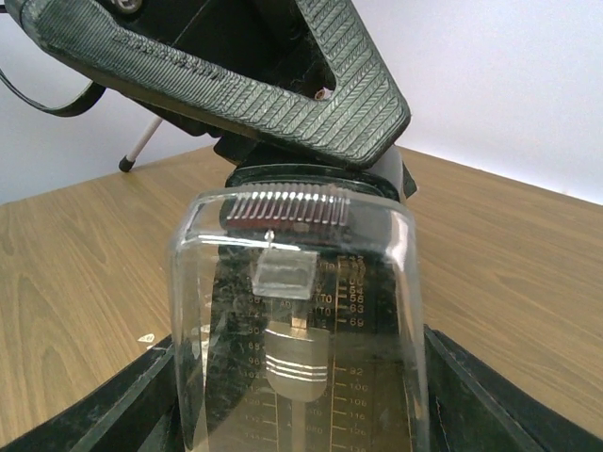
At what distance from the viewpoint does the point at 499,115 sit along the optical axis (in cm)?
53.0

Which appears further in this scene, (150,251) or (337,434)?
(150,251)

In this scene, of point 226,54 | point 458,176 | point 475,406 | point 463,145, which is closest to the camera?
point 475,406

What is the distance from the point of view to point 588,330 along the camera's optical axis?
288 mm

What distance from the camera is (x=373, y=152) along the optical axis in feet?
0.237

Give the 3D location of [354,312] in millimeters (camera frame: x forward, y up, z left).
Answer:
(67, -15, -9)

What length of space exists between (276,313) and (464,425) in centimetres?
3.7

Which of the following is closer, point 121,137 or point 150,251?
point 150,251

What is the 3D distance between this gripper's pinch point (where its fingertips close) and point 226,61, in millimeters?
90

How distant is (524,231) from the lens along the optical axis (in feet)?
1.348

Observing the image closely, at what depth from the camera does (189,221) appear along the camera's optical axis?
0.228 ft

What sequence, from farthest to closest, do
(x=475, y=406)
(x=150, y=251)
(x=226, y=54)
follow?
(x=150, y=251)
(x=226, y=54)
(x=475, y=406)

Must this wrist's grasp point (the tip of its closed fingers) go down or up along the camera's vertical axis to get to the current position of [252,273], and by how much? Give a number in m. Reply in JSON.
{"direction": "up", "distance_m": 0.025}

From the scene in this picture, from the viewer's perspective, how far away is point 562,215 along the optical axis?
438 mm

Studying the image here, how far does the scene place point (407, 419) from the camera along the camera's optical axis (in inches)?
2.86

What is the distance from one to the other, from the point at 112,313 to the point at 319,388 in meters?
0.306

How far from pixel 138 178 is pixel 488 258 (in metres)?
0.499

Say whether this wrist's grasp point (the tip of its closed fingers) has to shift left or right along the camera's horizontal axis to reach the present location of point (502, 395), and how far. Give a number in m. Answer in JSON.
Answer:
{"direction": "right", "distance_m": 0.033}

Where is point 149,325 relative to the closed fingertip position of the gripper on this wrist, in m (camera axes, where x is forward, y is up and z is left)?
(0.211, -0.049, 0.129)

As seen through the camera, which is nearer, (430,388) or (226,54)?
(430,388)

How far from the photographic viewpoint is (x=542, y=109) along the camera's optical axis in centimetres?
48.6

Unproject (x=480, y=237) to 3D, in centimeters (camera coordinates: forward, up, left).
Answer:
(40.3, -1.1, -19.4)

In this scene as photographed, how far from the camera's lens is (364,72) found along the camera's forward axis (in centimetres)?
7.3

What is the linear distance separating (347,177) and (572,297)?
34.1 cm

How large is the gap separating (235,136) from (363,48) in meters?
0.081

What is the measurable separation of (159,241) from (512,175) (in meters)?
0.505

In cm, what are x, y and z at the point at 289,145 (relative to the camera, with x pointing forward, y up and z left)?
(7.7, 1.7, 0.3)
